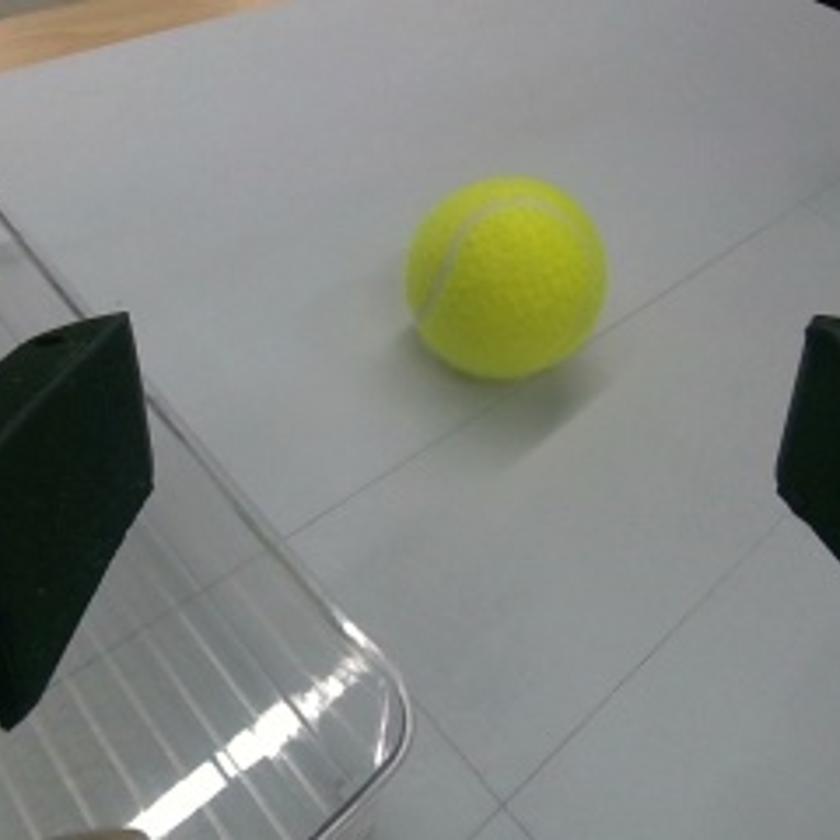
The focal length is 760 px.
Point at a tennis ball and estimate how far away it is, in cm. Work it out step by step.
Location: (505, 264)
Edges: (407, 278), (603, 278)
Size in the image = 603 - 407 = 196 px
Real size ≈ 6.2 cm
Distance from the camera = focal length · real size / size in the image = 760 · 6.2 / 196 = 24.0 cm
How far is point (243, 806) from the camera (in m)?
0.170
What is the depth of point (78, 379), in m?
0.083
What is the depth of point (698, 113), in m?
0.417
